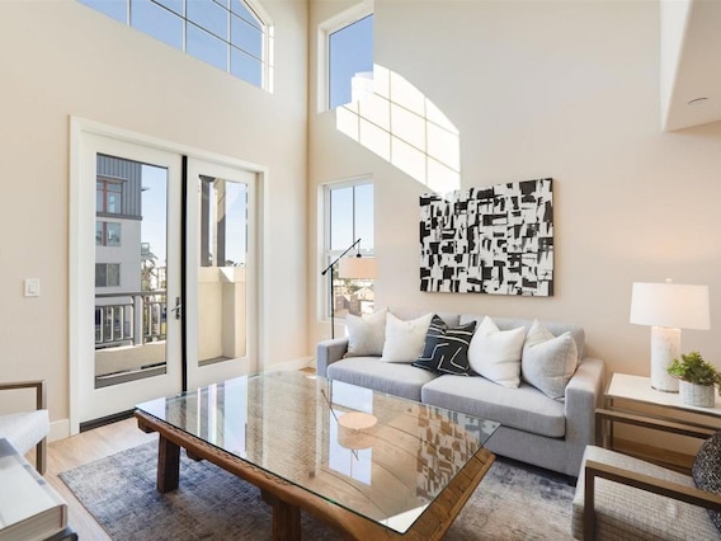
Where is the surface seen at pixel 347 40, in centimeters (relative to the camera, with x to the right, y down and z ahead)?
(-16, -280, 464)

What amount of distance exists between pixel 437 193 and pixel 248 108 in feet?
7.24

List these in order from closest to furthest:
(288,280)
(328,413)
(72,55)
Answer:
(328,413)
(72,55)
(288,280)

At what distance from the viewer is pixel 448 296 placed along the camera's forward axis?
365 cm

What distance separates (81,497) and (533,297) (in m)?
3.31

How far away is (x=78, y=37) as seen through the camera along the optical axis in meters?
2.85

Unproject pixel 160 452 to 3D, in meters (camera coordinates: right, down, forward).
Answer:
(-1.11, 1.01, 2.11)

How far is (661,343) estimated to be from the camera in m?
2.28

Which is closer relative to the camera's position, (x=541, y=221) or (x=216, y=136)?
(x=541, y=221)

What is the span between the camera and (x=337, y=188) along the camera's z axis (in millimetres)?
4667

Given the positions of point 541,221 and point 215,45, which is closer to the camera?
point 541,221

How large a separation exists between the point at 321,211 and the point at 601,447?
3.62m

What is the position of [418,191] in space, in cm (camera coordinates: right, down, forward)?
(58, -80, 383)

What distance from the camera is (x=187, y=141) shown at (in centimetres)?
353

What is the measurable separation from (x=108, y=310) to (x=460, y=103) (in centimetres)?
356

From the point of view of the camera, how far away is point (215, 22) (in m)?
3.85

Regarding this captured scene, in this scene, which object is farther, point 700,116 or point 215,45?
point 215,45

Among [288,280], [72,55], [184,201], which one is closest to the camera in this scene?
[72,55]

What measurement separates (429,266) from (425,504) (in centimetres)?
256

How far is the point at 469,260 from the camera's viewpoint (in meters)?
3.47

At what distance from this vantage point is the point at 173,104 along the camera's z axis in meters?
3.43

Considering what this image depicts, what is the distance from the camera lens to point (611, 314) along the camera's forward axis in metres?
2.87

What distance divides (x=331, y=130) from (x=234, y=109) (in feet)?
3.69
